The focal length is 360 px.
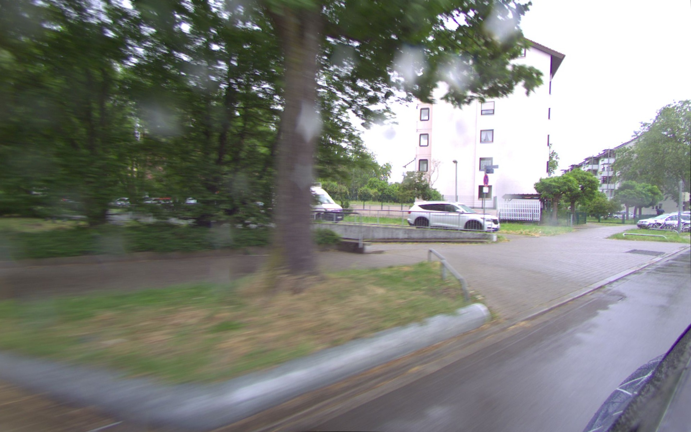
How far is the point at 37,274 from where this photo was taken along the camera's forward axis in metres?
6.06

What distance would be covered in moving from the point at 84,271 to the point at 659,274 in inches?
495

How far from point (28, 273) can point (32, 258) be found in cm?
82

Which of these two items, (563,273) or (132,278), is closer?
(132,278)

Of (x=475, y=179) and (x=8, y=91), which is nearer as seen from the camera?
(x=8, y=91)

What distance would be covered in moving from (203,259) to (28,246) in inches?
124

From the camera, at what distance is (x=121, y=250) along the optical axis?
301 inches

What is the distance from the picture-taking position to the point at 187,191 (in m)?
9.28

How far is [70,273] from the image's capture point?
20.8 feet

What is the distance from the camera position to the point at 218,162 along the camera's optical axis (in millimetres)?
10733

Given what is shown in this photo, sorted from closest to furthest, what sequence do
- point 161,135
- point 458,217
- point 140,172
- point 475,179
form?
point 140,172
point 161,135
point 458,217
point 475,179

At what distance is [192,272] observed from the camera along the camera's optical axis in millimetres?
6928

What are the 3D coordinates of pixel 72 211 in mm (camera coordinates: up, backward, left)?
(9, -7276, 5469)

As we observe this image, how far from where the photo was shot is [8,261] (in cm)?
653

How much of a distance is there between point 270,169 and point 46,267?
8568mm

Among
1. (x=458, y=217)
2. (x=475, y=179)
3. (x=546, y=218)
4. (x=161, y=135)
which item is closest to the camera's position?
(x=161, y=135)

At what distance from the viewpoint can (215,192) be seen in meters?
10.7

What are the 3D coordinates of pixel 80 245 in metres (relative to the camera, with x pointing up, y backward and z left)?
(-0.66, -7.24, 5.29)

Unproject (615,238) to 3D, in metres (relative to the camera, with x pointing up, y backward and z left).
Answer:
(-1.32, -18.12, -13.95)

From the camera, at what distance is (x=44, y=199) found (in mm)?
6923

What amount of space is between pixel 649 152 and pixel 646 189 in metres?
24.1

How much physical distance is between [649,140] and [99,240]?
83.1 meters

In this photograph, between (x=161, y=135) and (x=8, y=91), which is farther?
(x=161, y=135)
